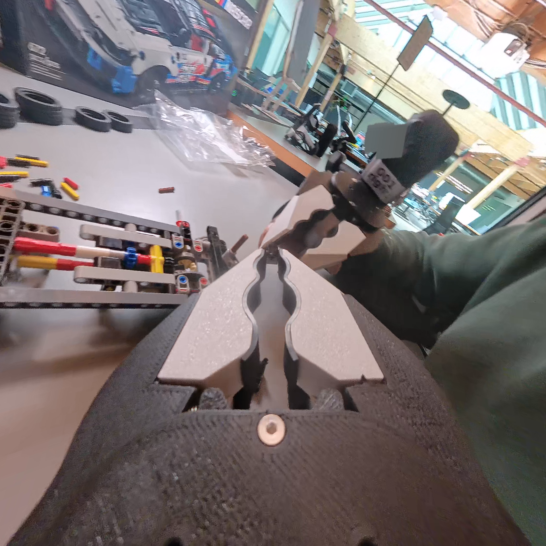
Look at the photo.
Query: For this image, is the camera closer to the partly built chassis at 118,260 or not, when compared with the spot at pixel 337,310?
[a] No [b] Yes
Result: a
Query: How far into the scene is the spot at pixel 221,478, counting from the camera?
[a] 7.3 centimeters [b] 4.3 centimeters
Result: b
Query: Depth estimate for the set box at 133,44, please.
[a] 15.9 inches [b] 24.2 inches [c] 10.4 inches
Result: a
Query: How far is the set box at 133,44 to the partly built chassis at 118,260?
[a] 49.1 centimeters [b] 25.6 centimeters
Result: a
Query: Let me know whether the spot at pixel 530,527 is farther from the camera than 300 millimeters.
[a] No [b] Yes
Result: a
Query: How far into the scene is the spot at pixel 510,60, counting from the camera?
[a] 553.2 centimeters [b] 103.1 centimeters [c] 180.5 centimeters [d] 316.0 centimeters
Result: d
